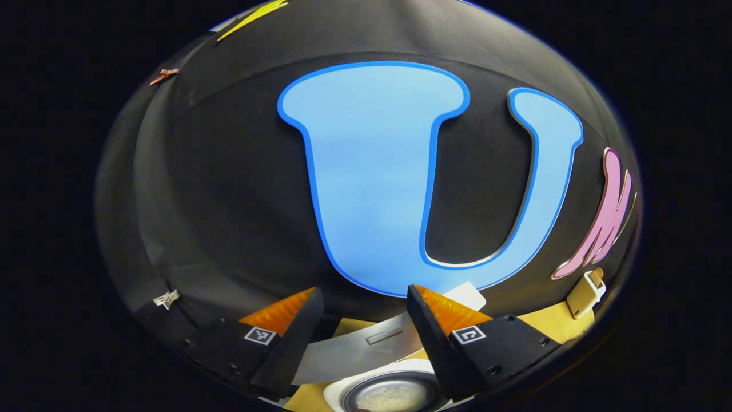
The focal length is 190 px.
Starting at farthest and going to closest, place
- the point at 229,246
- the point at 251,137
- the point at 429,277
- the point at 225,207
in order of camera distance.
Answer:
the point at 229,246 > the point at 225,207 > the point at 429,277 > the point at 251,137

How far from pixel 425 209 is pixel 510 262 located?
0.163 m

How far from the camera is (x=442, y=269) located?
0.202 m

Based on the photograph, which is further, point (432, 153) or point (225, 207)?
point (225, 207)

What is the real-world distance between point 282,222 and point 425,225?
0.174 meters

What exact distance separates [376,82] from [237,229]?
303 millimetres

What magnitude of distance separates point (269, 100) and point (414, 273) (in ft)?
0.947

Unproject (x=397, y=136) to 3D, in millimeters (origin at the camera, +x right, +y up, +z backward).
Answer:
(27, 74, -146)

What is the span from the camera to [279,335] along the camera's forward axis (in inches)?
2.64

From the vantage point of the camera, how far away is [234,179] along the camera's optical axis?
202mm

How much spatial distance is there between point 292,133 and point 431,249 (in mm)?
206

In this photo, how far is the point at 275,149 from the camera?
0.171m

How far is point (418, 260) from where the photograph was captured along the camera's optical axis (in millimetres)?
203

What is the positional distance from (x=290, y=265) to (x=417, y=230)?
197 millimetres

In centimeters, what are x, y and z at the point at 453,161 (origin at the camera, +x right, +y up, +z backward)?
(7.9, 5.1, -14.8)

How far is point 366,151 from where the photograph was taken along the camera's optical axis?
15.7 cm

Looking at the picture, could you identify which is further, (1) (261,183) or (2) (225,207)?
(2) (225,207)

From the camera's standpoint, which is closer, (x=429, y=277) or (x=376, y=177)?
(x=376, y=177)

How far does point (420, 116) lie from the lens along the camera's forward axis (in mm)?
133

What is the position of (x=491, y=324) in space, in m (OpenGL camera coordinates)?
(0.066, -0.068, -0.062)

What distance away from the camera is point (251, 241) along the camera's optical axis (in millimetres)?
254

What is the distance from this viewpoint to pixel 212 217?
25.5cm

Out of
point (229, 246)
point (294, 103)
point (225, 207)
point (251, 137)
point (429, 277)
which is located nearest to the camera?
point (294, 103)
